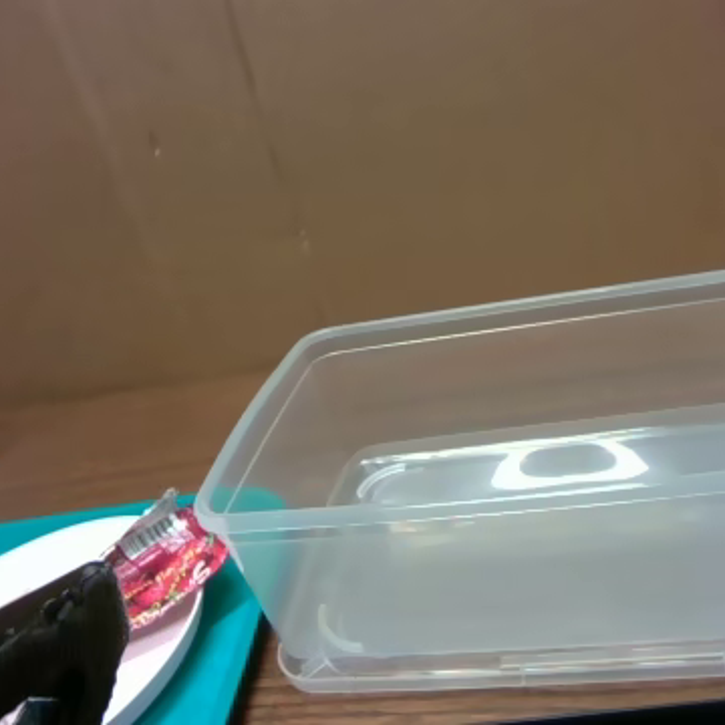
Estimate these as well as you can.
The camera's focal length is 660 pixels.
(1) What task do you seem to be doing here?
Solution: Handling a snack packet by a plate
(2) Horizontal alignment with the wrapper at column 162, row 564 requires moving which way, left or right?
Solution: left
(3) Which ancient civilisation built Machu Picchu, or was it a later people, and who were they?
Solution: Machu Picchu was built by the Inca in the 15th century, so it is not truly ancient.
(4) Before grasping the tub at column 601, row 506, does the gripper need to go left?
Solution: no
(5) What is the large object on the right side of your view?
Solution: It is an empty, clear plastic container.
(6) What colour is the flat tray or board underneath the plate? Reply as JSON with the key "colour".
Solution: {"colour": "teal"}
